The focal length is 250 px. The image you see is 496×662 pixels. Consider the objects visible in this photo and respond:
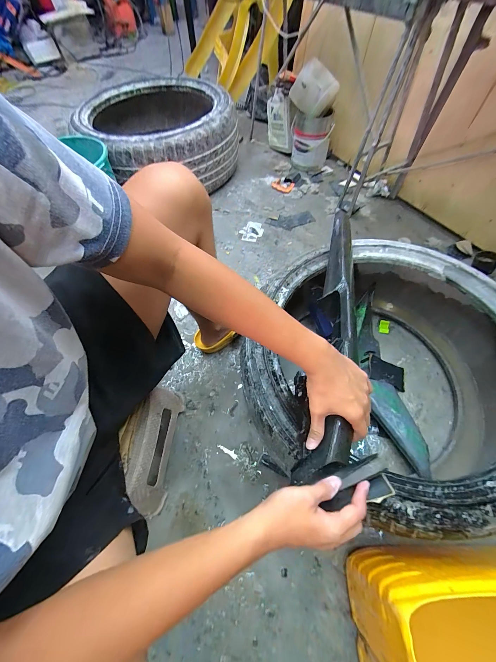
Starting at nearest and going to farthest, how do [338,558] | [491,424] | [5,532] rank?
[5,532], [338,558], [491,424]

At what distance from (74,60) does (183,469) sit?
2.690 metres

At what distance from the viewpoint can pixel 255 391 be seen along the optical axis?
0.450 m

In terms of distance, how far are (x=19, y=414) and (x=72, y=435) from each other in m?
0.063

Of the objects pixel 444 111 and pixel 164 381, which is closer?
pixel 164 381

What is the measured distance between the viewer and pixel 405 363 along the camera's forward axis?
698mm

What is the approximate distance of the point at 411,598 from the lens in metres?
0.307

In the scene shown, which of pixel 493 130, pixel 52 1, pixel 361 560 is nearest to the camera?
pixel 361 560

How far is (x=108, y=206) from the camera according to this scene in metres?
0.206

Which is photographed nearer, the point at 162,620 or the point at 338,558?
the point at 162,620

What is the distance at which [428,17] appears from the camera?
0.556m

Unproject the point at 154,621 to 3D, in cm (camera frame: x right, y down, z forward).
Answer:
(-8.2, 25.4, 22.0)

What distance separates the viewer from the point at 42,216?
178 mm

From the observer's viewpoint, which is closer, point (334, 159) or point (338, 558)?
point (338, 558)

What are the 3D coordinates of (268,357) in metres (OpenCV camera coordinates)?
(0.039, 0.050, 0.475)

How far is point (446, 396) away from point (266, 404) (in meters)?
0.524

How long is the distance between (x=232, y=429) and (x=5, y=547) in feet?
1.525

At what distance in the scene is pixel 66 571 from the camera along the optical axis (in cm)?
26.3

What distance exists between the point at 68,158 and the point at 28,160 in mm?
31

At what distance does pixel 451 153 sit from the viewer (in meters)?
0.871

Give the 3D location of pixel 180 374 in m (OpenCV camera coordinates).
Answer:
(-0.186, 0.121, 0.694)

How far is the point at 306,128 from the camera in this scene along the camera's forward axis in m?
1.064

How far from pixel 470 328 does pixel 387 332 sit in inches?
7.33
